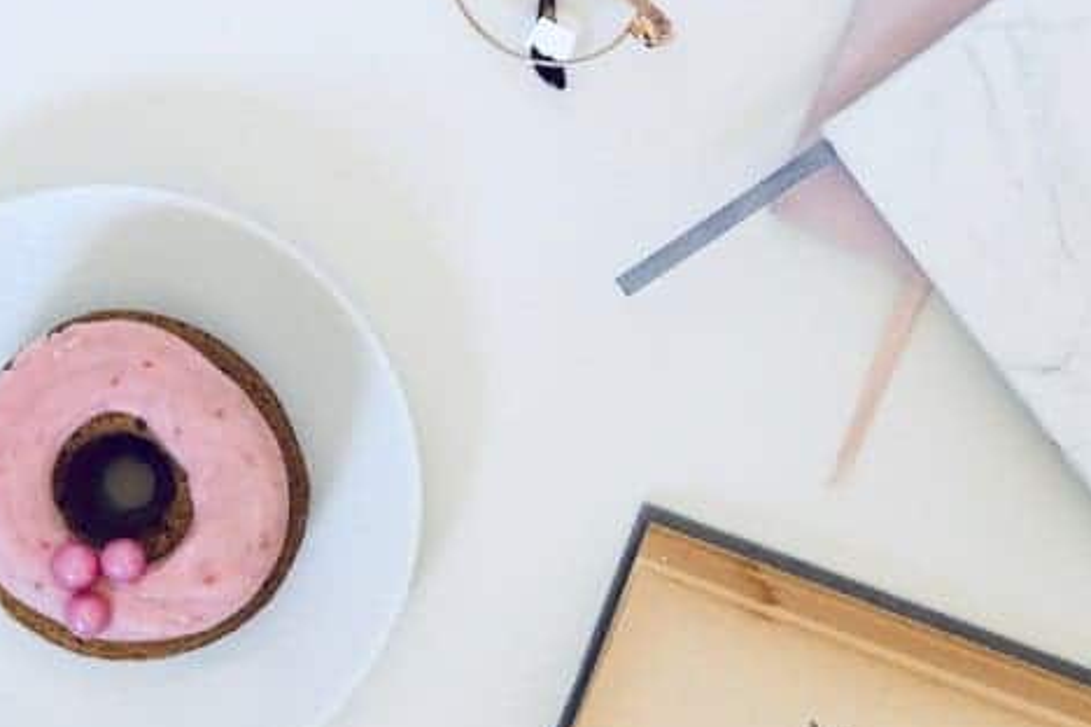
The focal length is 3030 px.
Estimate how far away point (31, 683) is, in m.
0.76
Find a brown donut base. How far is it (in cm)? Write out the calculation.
Position in the image: (292, 530)
Edge pixels: (68, 646), (259, 376)
Size in pixels = √((259 - 68)² + (646 - 376)²) = 331 px
True size ≈ 8.1 cm
Depth = focal length · true size / size in pixels = 3030 · 8.1 / 331 = 74.1 cm
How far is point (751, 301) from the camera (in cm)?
75.2
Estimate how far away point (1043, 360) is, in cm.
73.0
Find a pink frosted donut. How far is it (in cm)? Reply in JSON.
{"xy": [131, 481], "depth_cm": 73.2}
